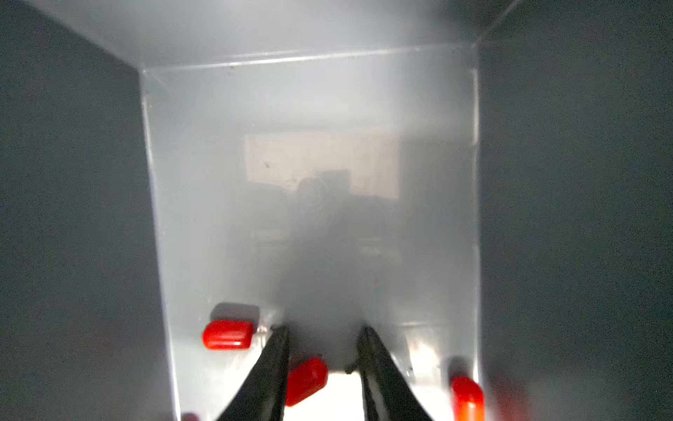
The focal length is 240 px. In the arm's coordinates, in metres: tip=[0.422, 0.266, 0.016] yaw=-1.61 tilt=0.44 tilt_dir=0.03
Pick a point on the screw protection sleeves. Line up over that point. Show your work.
Screw protection sleeves: pixel (305, 379)
Where the gripper would land: (328, 341)
Offset right in the image ≈ -0.009 m
Offset up in the image ≈ -0.011 m
Image right, in the arm's axes = (cos(yaw), sin(yaw)) = (cos(-1.61), sin(-1.61)) = (-0.039, -0.999)
Image up, in the arm's axes = (-sin(yaw), cos(yaw)) = (0.999, -0.039)
Move = offset right × image right + offset up × image up = -0.009 × (-0.039, -0.999) + (-0.011) × (0.999, -0.039) = (-0.011, 0.009) m
Target = tip + move = (0.422, 0.266) + (-0.011, 0.009) = (0.411, 0.275) m
Distance to move = √((-0.011)² + 0.009²) = 0.014 m
Already lined up (within 0.02 m)? 0.014 < 0.02, so yes
